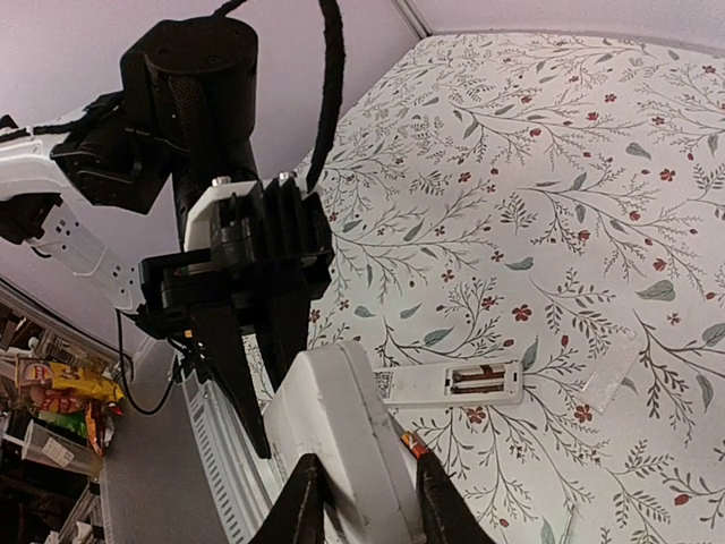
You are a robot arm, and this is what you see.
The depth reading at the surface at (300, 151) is 0.783 meters.
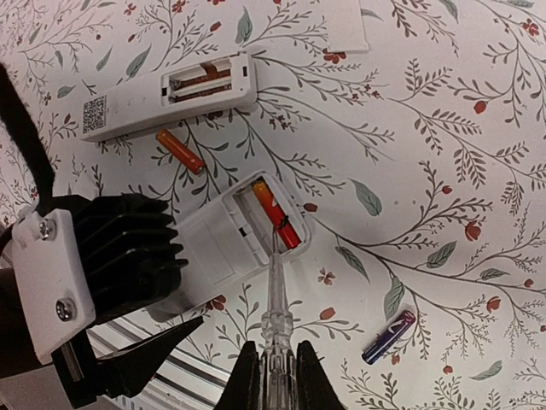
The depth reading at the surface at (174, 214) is 0.200 meters.
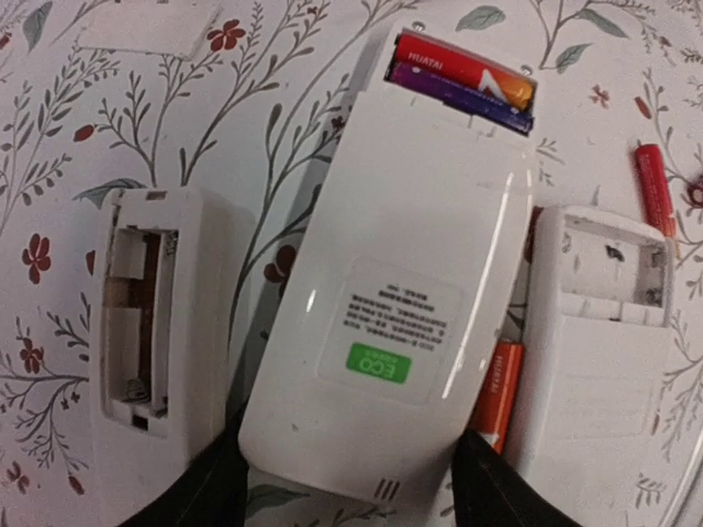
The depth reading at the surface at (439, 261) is 0.088 meters.
